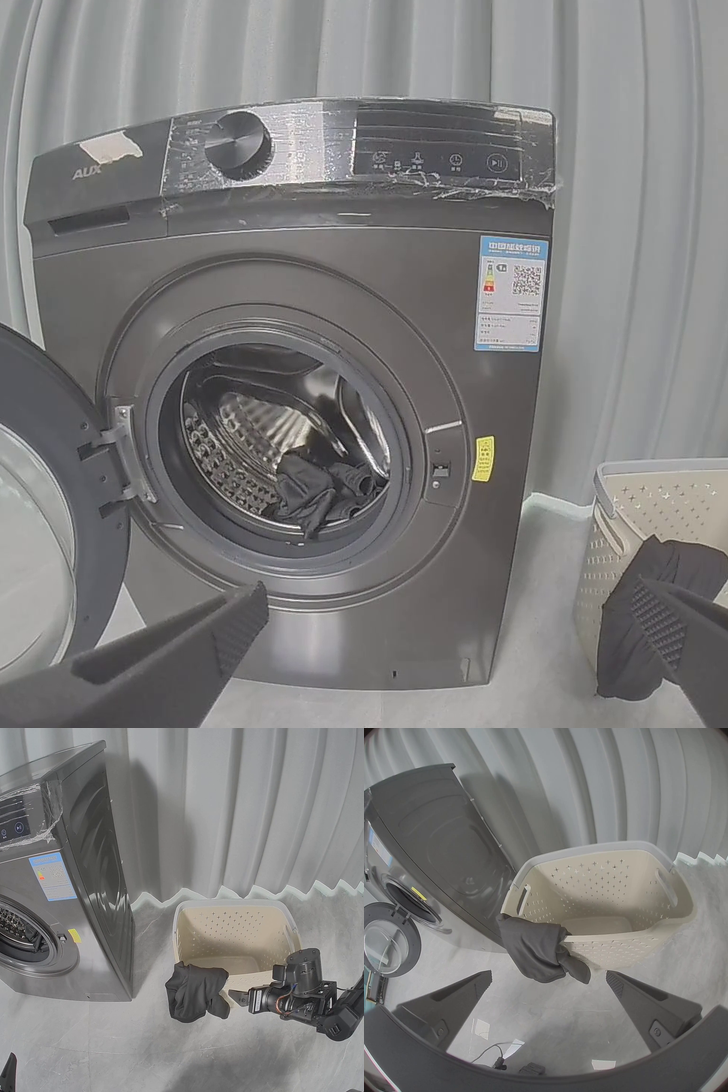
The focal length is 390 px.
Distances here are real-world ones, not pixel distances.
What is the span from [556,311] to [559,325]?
0.047 meters

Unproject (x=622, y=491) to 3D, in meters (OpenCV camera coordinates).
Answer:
(0.479, 0.241, 0.605)

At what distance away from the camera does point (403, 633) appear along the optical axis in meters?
0.490

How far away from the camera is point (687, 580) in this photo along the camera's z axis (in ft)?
1.118

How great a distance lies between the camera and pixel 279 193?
0.353 metres

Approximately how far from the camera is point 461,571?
449 millimetres

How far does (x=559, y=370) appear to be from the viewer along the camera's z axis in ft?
3.156

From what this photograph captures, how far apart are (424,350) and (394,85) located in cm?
74.3

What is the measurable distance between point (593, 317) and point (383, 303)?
759 millimetres

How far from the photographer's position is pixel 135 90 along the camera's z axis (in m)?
0.817

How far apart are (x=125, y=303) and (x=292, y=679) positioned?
63.0cm

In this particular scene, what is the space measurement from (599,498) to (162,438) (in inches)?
25.76

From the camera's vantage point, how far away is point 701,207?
772 mm

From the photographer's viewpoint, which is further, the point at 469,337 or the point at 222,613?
the point at 469,337

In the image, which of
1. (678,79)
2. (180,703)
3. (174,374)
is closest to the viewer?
(180,703)

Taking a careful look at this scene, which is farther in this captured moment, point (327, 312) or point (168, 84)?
point (168, 84)

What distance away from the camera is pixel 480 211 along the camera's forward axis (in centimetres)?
33.7

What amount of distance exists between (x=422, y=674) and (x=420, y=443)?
1.409 feet

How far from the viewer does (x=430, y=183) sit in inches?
12.93

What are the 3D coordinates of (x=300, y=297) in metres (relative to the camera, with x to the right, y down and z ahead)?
(-0.065, -0.067, 0.392)

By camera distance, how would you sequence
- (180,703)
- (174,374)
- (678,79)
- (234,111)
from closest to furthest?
(180,703) < (234,111) < (174,374) < (678,79)

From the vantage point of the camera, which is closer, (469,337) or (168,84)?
(469,337)

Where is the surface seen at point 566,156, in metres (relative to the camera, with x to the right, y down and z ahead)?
(0.467, -0.517, 0.801)
